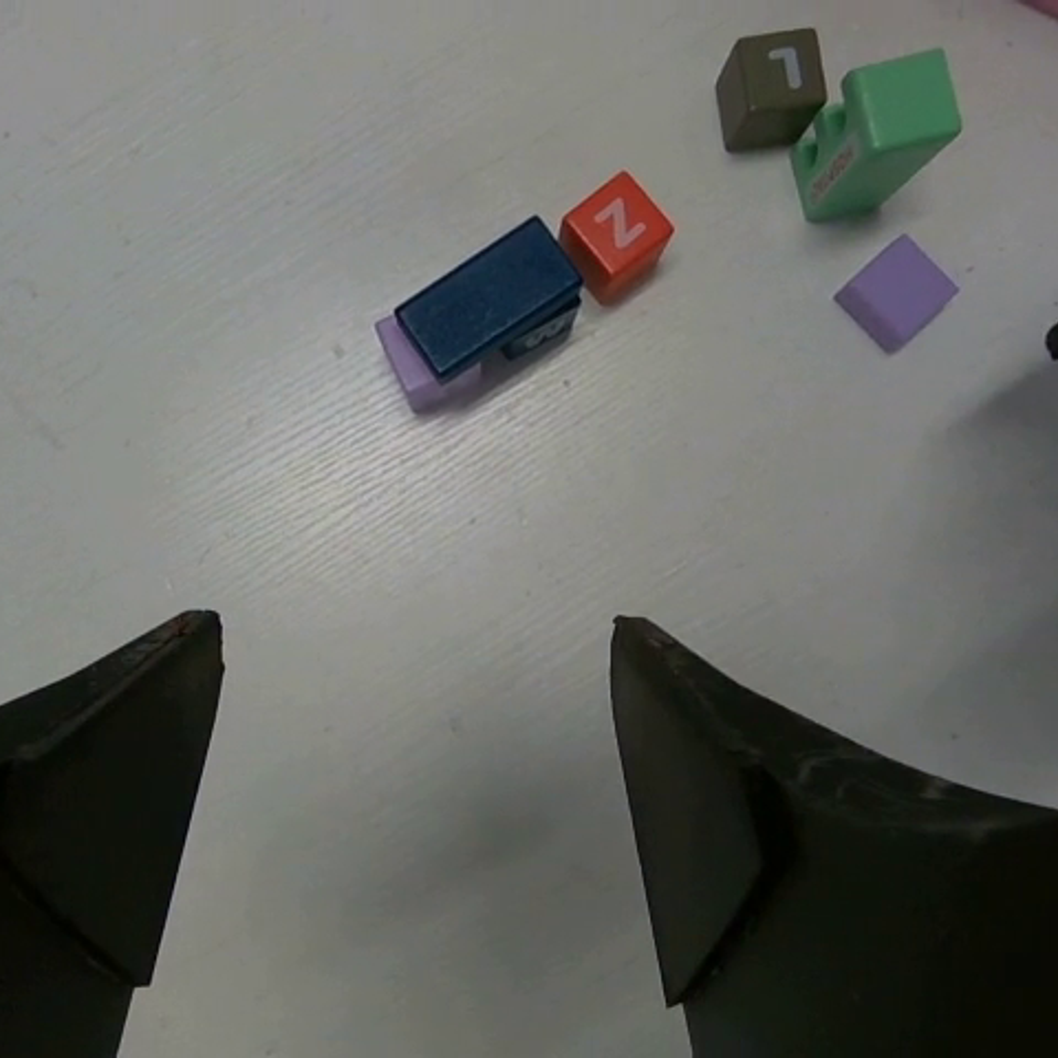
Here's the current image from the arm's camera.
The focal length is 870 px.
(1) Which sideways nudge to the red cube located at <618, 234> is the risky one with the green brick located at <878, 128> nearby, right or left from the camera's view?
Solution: right
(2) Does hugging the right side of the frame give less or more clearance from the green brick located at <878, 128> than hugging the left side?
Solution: less
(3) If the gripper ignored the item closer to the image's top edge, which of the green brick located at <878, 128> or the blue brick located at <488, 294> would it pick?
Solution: the blue brick
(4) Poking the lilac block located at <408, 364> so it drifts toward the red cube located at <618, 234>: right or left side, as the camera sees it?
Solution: left
